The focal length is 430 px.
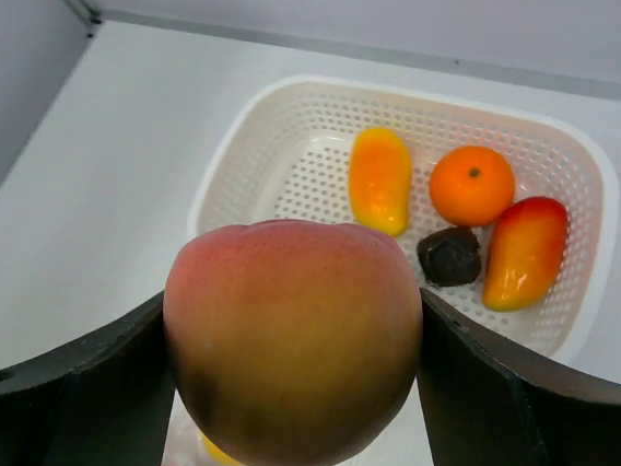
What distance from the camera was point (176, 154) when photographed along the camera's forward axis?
563mm

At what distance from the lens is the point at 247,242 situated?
0.105m

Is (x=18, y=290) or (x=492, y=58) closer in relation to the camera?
(x=492, y=58)

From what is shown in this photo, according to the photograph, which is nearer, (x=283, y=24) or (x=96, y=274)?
(x=96, y=274)

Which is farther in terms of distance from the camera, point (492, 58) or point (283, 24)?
point (283, 24)

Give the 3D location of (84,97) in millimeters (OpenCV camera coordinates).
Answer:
(-343, -205, 647)

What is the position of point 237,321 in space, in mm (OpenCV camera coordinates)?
(-16, 20, 95)

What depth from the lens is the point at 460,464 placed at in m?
0.098

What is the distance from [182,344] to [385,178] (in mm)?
344

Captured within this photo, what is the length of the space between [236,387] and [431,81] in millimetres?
498

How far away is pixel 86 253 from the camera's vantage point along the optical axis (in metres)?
0.540

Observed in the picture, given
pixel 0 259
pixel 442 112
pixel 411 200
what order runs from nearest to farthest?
pixel 442 112 → pixel 411 200 → pixel 0 259

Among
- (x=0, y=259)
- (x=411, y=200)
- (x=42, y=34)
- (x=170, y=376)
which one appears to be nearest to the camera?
(x=170, y=376)

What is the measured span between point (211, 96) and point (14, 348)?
1.323 feet

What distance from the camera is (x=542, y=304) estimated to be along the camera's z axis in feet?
1.236

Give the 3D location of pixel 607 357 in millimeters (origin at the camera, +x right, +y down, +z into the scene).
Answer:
(259, 108, 369)

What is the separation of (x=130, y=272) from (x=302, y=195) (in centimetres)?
22.8

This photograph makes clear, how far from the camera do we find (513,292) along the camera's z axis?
0.365m

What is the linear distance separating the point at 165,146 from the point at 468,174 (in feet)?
1.283

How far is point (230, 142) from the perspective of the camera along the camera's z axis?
443mm

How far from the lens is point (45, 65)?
706 mm

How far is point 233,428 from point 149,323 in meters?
0.033

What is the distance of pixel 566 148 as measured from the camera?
14.58 inches
